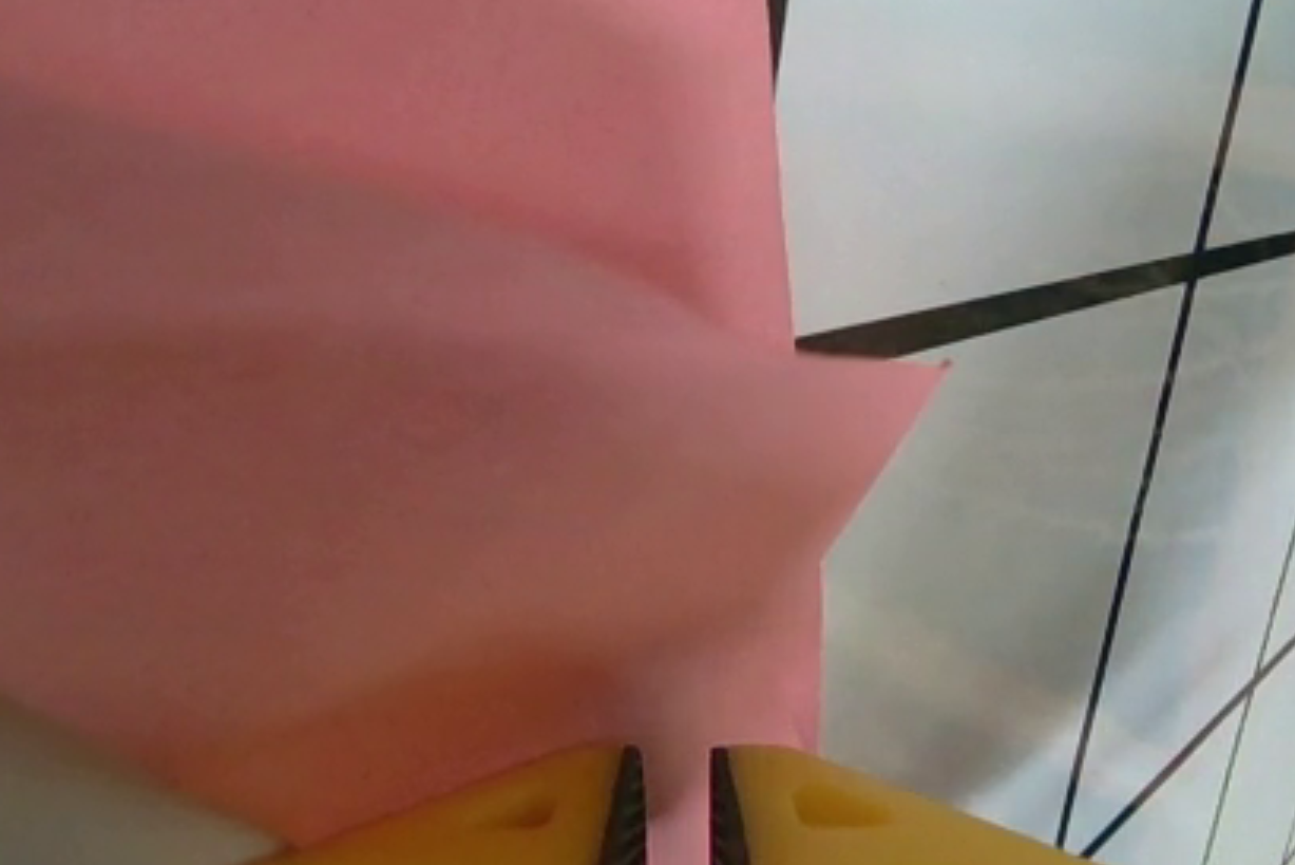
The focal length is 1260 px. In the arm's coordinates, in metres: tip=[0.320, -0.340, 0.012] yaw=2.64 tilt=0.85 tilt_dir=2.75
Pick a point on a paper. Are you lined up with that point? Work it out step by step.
Paper: at (283, 147)
Going straight down, the gripper lands at: (642, 779)
Offset right in the picture ~ -0.024 m
Offset up in the picture ~ 0.053 m
Picture right, in the arm's axes = (cos(yaw), sin(yaw)) = (cos(2.64), sin(2.64)) = (-0.877, 0.481)
Picture up, in the arm's axes = (-sin(yaw), cos(yaw)) = (-0.481, -0.877)
Move = offset right * picture right + offset up * picture up = -0.024 * (-0.877, 0.481) + 0.053 * (-0.481, -0.877) = (-0.004, -0.058) m
Target = tip + move = (0.320, -0.340) + (-0.004, -0.058) = (0.316, -0.398) m
Length of the move = sqrt((-0.004)**2 + (-0.058)**2) = 0.058 m
Lined up (within 0.02 m)? 0.058 >= 0.02, so no
